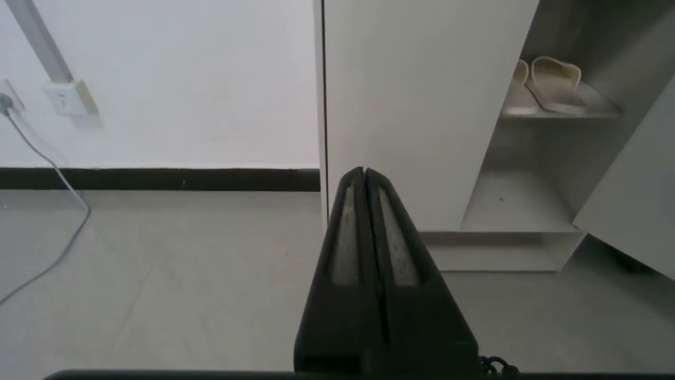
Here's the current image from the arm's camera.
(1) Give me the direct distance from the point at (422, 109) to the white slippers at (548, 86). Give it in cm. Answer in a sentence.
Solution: The estimated distance from the white slippers at (548, 86) to the point at (422, 109) is 25.9 cm.
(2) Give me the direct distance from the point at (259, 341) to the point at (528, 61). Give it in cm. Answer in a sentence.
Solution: The estimated distance from the point at (528, 61) to the point at (259, 341) is 68.9 cm.
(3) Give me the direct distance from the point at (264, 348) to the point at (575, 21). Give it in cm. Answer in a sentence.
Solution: The estimated distance from the point at (575, 21) to the point at (264, 348) is 76.3 cm.
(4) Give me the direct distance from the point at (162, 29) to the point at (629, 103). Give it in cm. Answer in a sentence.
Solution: The estimated distance from the point at (629, 103) to the point at (162, 29) is 75.2 cm.
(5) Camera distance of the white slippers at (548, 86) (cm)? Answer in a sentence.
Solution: From the look of it, the white slippers at (548, 86) are 54.2 cm from the camera.
